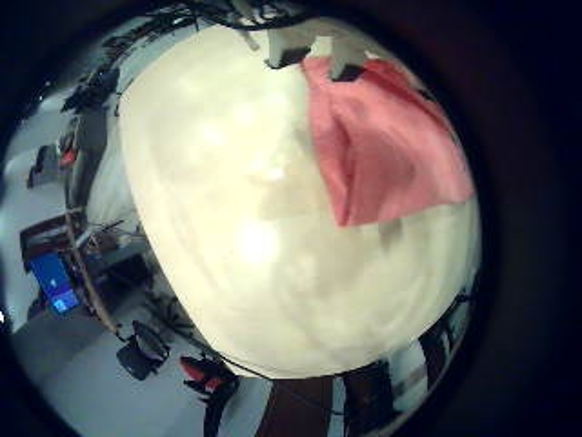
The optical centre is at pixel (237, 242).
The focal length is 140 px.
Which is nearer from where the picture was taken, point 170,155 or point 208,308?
point 170,155

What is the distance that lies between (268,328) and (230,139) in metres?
0.24

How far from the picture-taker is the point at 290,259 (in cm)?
13.2

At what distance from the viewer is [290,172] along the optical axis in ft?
0.36

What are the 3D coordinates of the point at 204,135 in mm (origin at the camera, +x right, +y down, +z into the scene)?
(-36, -117, 122)

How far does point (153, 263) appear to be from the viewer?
1.40 metres

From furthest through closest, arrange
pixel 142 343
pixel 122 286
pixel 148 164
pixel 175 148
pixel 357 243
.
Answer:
pixel 122 286 → pixel 142 343 → pixel 148 164 → pixel 175 148 → pixel 357 243

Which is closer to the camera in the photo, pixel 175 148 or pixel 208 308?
pixel 175 148

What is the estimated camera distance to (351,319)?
0.12 m

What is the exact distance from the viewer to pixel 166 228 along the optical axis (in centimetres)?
17.9

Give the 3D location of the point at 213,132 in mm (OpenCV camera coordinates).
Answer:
(-25, -117, 118)

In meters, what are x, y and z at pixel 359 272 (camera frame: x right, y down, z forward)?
(0.126, 0.031, 0.109)

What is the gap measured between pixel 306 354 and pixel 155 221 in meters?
0.32

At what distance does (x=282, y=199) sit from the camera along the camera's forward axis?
0.12m

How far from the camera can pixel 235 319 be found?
0.609 feet

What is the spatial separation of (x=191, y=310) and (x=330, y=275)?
216 millimetres

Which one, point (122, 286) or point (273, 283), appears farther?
point (122, 286)

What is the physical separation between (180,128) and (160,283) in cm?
171.0

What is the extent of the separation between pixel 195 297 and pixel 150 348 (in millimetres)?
1843

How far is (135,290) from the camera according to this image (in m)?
1.55

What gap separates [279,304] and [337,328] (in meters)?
0.09

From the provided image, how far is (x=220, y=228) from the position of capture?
0.15 m

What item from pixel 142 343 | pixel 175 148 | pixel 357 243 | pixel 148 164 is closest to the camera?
pixel 357 243
